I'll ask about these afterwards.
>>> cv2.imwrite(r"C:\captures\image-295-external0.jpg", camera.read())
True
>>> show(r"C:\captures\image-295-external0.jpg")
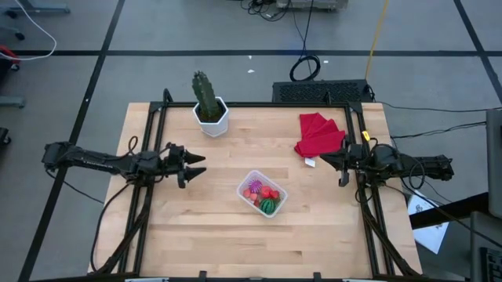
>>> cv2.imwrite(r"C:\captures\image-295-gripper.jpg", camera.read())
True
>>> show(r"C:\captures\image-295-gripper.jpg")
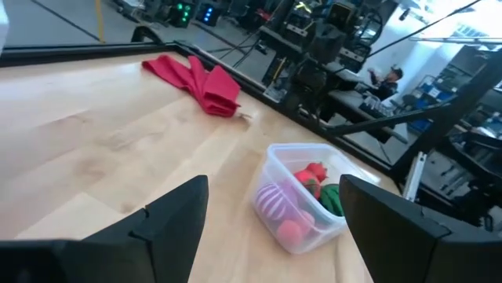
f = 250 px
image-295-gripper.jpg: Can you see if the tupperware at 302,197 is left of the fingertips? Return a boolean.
false

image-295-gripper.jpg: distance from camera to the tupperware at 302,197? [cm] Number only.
26.9

